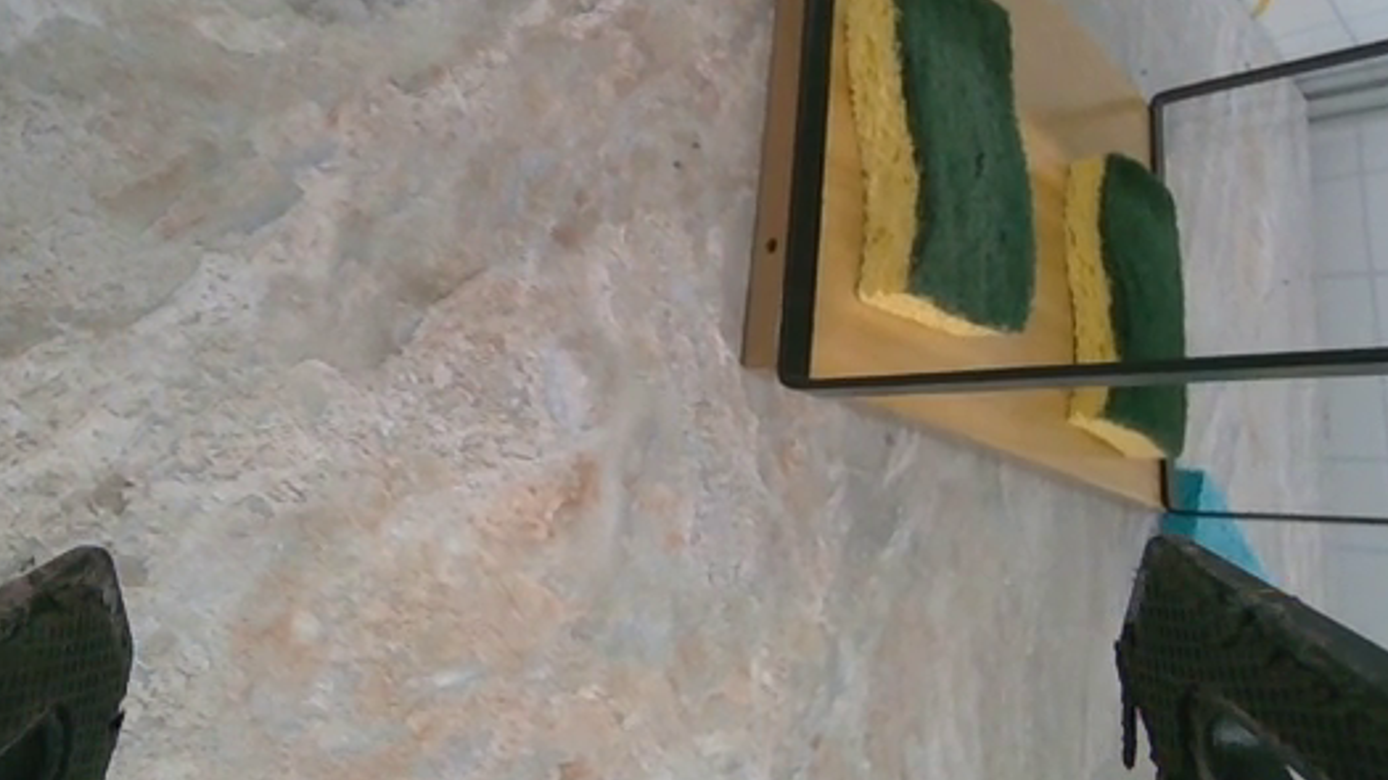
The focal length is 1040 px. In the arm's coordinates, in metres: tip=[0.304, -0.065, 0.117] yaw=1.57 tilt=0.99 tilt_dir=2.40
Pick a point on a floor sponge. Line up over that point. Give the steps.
Floor sponge: at (950, 231)
Spot straight below the gripper: (150, 529)
Error right in the image ≈ 0.211 m
Error up in the image ≈ 0.072 m
Image right, in the arm's axes = (cos(yaw), sin(yaw)) = (cos(1.57), sin(1.57)) = (0.001, 1.000)
Image up, in the arm's axes = (-sin(yaw), cos(yaw)) = (-1.000, 0.001)
Move = error right * image right + error up * image up = 0.211 * (0.001, 1.000) + 0.072 * (-1.000, 0.001) = (-0.072, 0.211) m
Target = tip + move = (0.304, -0.065) + (-0.072, 0.211) = (0.232, 0.146) m
Length of the move = sqrt((-0.072)^2 + 0.211^2) = 0.223 m
Lined up to begin with (within 0.02 m)? 0.223 >= 0.02, so no
